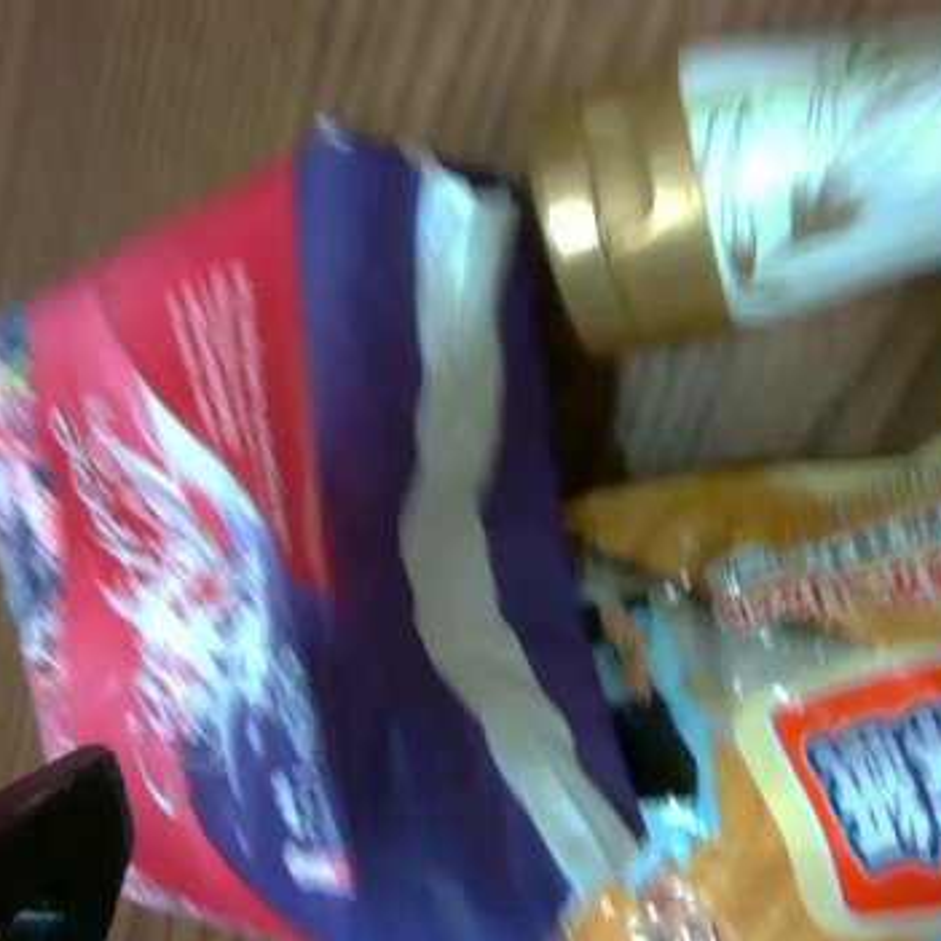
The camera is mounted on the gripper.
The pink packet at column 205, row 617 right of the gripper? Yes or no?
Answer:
no
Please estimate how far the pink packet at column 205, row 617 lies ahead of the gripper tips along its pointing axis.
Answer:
4.9cm
